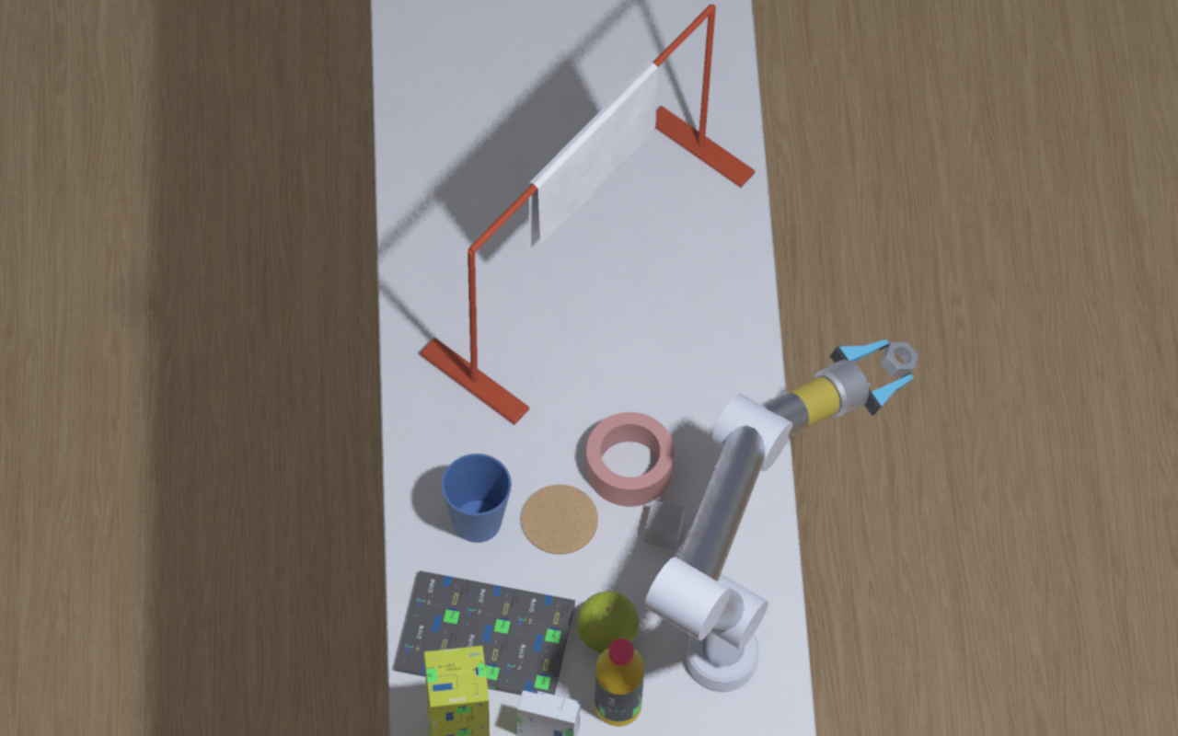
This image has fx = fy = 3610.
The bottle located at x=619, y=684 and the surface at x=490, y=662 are 0.21 m apart.
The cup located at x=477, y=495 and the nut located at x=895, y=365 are 0.55 m apart.
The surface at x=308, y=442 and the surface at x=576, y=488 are 1.18 m apart.
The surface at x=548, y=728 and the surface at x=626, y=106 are 0.78 m apart.
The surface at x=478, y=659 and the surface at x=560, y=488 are 0.38 m apart.
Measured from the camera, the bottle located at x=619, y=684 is 4.33 m away.
